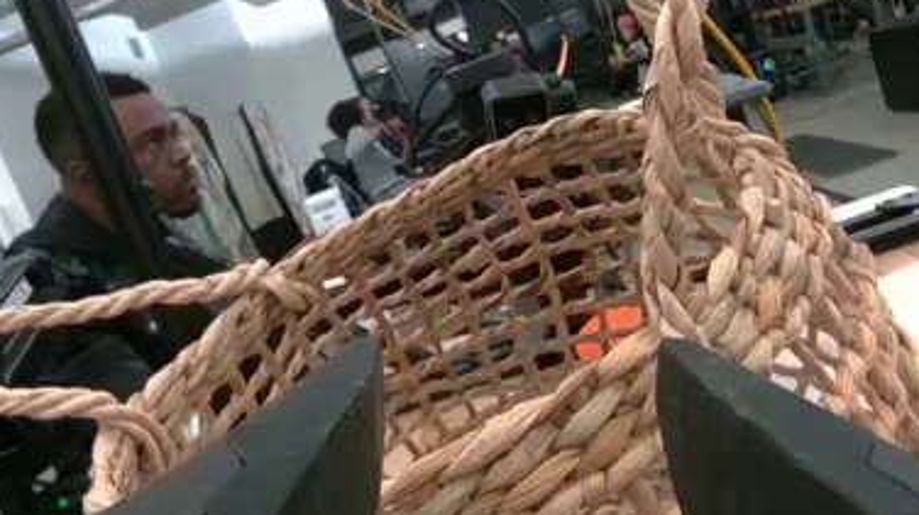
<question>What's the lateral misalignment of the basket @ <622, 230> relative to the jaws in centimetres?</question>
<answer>right 7.9</answer>
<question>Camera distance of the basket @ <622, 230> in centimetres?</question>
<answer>42.9</answer>
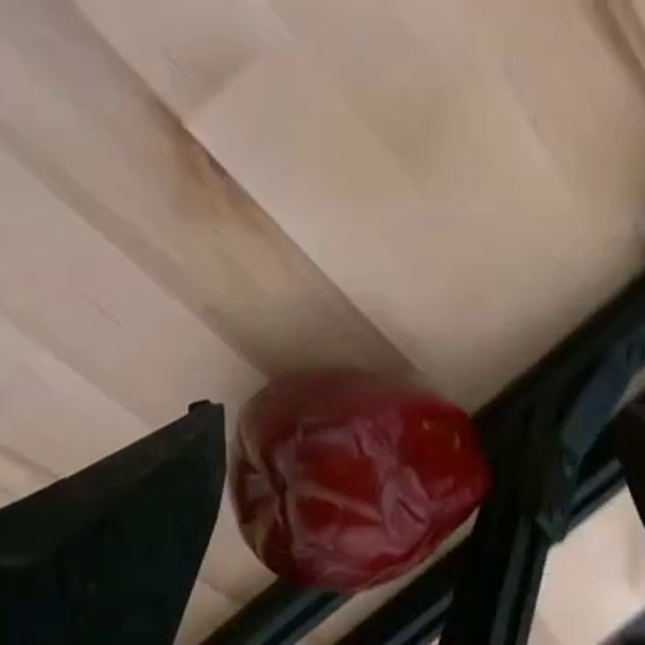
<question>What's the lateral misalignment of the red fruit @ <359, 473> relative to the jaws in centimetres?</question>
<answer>left 1.7</answer>
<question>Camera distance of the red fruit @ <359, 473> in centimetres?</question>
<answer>18.1</answer>
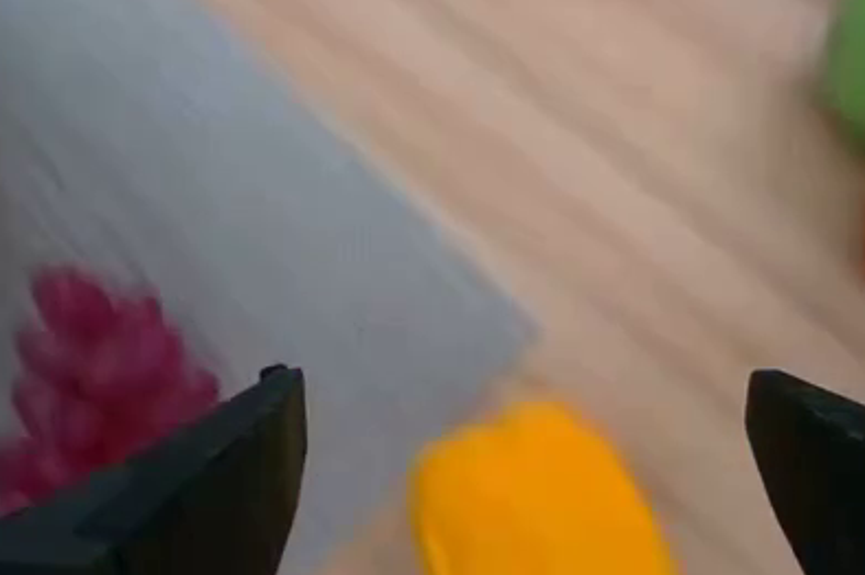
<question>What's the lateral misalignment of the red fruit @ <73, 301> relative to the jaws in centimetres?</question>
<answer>left 14.1</answer>
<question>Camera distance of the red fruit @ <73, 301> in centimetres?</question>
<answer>23.1</answer>
